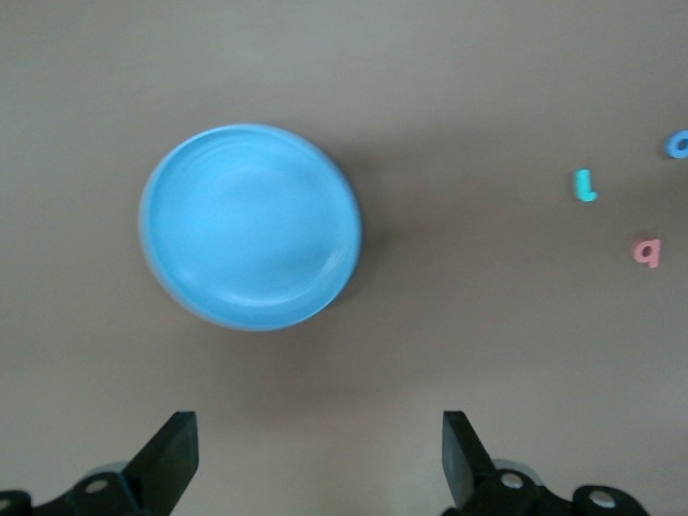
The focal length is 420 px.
What's the z-distance of the blue plate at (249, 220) from the camera?
Options: 32.2 inches | 22.4 inches | 10.9 inches | 15.6 inches
-> 15.6 inches
quick one: wrist camera frame, up or down for the fingers to point at the blue plate
Options: down | up
-> up
Compute the lateral displacement of the blue plate from the center of the fingertips.
Options: left by 3.3 inches | right by 3.3 inches
-> left by 3.3 inches
